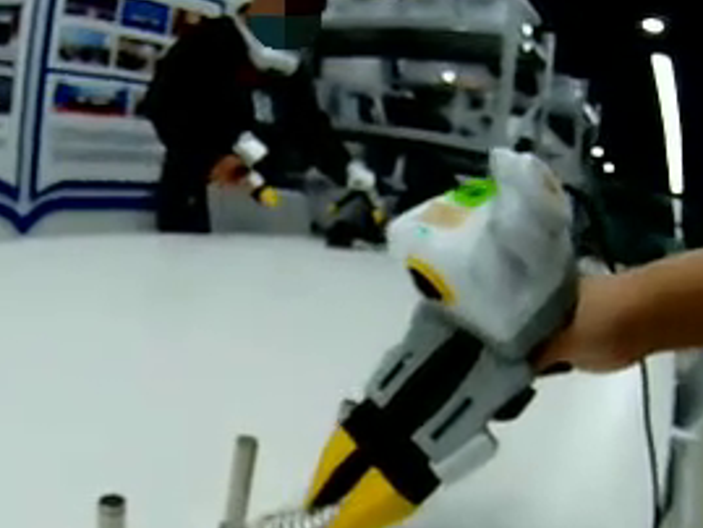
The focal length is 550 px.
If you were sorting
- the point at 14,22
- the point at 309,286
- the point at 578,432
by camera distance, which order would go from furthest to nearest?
the point at 14,22
the point at 309,286
the point at 578,432

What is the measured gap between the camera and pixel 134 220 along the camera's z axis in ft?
8.491

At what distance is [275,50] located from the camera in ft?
5.101

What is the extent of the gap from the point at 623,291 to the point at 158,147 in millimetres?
2637

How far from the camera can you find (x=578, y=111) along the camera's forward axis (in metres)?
3.206

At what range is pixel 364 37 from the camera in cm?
288.5

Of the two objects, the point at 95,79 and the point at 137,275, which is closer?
the point at 137,275

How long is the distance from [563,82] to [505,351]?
341.6cm

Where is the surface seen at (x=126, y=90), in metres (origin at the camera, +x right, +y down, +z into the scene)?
(-0.981, -0.869, 2.386)

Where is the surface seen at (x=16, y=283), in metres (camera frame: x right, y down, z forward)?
(-0.460, 0.007, 0.676)

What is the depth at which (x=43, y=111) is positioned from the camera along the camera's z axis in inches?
81.01

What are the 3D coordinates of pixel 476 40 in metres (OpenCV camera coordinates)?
(0.640, -1.088, 2.484)

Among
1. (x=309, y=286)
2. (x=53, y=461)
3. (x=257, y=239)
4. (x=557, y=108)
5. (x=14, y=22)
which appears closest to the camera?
(x=53, y=461)

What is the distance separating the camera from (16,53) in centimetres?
189.6

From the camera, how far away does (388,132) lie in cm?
247.3

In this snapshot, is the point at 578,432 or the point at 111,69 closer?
the point at 578,432

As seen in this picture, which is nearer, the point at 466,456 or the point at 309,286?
the point at 466,456

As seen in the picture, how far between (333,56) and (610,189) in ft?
8.143

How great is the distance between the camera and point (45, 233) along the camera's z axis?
7.204 ft

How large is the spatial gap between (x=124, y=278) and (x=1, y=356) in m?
0.371

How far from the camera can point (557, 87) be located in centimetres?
317.7

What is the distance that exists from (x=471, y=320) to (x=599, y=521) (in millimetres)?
242

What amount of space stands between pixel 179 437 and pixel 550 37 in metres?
2.992
